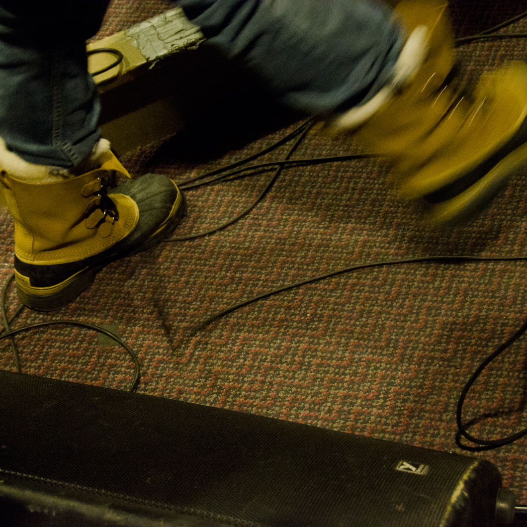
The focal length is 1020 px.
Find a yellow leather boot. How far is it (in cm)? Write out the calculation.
Pixel: (79, 220)
Opposite edges: (16, 238), (181, 193)
Span in pixels = √((181 − 16)² + (238 − 193)²) = 171 px
True span ≈ 26.9 cm
Distance = focal length × true span / span in pixels = 1020 × 26.9 / 171 = 160.5 cm
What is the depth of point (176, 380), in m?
1.521
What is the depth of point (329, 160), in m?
1.790
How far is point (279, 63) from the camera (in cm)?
109.5
